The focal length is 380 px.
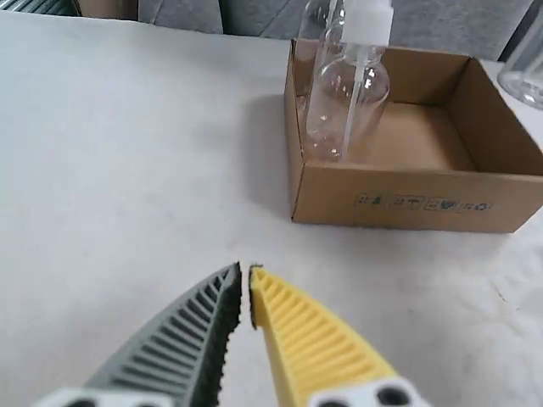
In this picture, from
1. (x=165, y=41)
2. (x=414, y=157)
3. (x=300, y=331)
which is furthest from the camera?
(x=165, y=41)

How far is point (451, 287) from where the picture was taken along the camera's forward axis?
0.768 feet

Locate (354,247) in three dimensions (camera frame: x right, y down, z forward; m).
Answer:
(0.053, 0.027, 0.248)

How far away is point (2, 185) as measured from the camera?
0.845 ft

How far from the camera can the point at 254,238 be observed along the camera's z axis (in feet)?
0.806

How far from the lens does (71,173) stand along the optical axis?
271 mm

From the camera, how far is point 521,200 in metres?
0.240

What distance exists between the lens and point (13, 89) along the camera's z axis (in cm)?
33.1

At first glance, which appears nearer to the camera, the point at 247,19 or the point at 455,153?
the point at 455,153

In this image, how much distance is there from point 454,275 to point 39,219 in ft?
0.860

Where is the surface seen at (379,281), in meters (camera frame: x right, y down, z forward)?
(0.065, 0.047, 0.232)

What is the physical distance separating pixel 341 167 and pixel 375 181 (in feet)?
0.079

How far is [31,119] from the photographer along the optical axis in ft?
1.003

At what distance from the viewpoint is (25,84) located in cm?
33.8

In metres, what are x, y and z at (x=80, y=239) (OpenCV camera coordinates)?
(-0.117, 0.021, 0.234)

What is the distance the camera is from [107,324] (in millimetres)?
200

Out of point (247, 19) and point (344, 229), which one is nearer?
point (344, 229)

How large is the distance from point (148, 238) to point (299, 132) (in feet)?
0.388

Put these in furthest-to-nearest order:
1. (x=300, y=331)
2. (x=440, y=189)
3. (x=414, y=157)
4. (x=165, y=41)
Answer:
(x=165, y=41), (x=414, y=157), (x=440, y=189), (x=300, y=331)

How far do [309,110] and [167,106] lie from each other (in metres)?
0.139

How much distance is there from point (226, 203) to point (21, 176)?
0.141 meters

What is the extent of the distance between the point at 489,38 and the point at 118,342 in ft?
1.492
